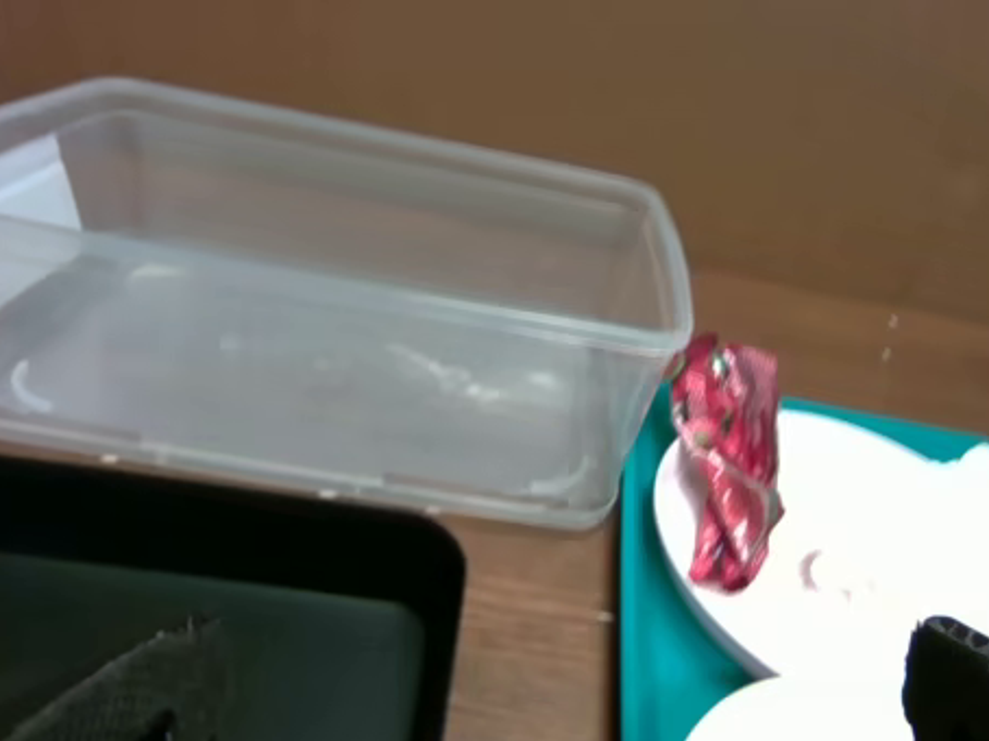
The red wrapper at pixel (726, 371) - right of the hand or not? yes
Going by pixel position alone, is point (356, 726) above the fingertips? no
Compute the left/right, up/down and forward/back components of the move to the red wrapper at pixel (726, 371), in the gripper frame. 77 mm to the right, 72 mm down and 250 mm forward
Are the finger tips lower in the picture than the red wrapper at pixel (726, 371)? yes
